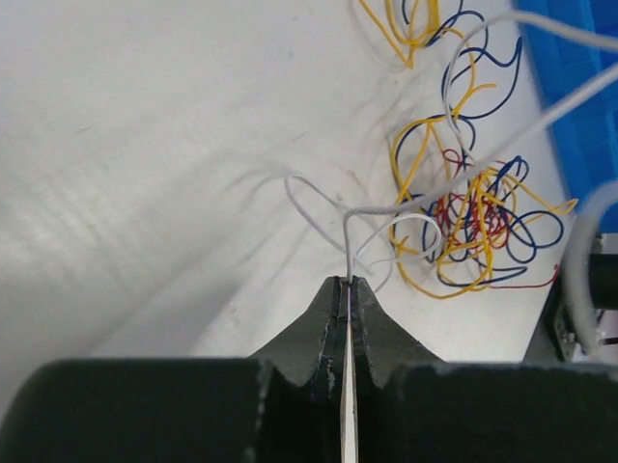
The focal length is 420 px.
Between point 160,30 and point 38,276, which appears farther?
point 160,30

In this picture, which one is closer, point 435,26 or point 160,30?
point 160,30

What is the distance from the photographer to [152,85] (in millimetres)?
154

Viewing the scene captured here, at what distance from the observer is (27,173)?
130 mm

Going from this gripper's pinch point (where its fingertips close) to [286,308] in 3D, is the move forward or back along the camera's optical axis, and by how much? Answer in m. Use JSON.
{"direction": "forward", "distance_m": 0.038}

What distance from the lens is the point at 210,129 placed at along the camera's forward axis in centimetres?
16.7

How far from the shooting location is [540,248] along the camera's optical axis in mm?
381

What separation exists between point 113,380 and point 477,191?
10.82 inches

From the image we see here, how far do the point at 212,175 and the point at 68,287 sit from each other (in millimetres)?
62

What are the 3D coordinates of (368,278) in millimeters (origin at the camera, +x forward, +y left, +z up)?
(221, -32, -25)

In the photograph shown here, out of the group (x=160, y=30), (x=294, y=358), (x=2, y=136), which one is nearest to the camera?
(x=294, y=358)

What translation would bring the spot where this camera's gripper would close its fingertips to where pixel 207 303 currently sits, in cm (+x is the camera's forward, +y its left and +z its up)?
(1.5, 5.4, -1.0)

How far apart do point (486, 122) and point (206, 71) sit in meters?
0.234

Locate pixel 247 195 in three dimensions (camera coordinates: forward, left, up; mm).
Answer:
(176, 25, 15)

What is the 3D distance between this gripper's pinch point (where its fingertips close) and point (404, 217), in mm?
102

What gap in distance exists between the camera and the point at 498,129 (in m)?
0.330

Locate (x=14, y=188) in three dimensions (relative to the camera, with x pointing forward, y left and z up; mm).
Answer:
(128, 84, 12)

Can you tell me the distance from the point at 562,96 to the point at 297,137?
0.324 metres

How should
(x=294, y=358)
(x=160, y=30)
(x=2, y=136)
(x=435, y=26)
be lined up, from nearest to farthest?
(x=294, y=358), (x=2, y=136), (x=160, y=30), (x=435, y=26)

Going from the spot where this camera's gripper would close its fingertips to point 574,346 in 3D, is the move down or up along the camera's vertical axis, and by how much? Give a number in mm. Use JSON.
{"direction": "down", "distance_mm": 108}

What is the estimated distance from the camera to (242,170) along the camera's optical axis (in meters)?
0.176

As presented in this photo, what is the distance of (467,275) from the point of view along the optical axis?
288 millimetres

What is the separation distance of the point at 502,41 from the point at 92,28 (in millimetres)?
323

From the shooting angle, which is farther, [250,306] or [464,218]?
[464,218]

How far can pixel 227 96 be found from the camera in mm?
172

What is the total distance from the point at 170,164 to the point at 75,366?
0.430ft

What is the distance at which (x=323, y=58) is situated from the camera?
20.6 centimetres
